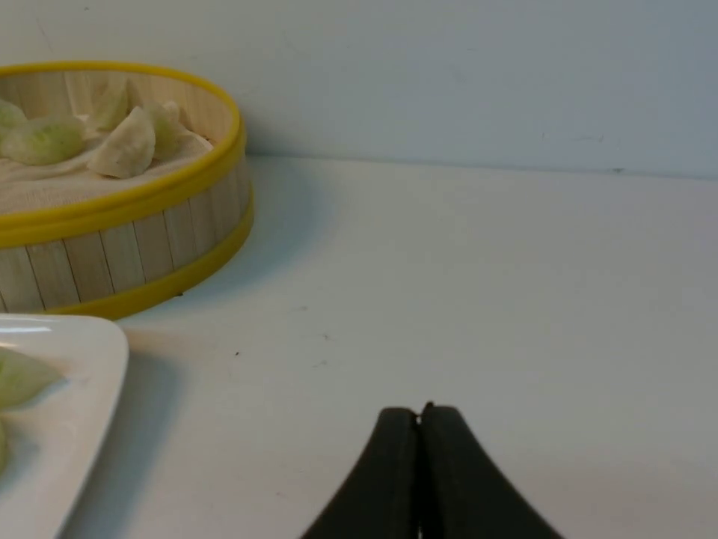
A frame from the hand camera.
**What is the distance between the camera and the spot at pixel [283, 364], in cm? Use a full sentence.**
Looking through the camera, the spot at pixel [283, 364] is about 37.5 centimeters away.

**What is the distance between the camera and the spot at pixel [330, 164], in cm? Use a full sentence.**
Looking through the camera, the spot at pixel [330, 164] is about 58.2 centimeters away.

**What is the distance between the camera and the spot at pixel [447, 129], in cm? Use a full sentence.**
Looking through the camera, the spot at pixel [447, 129] is about 57.3 centimeters away.

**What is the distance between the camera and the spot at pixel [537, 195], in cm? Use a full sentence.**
Looking through the camera, the spot at pixel [537, 195] is about 53.7 centimeters away.

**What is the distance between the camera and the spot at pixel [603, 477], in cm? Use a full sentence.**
Looking through the camera, the spot at pixel [603, 477] is about 31.2 centimeters away.

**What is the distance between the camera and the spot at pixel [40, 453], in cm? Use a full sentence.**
Looking through the camera, the spot at pixel [40, 453] is about 31.7 centimeters away.

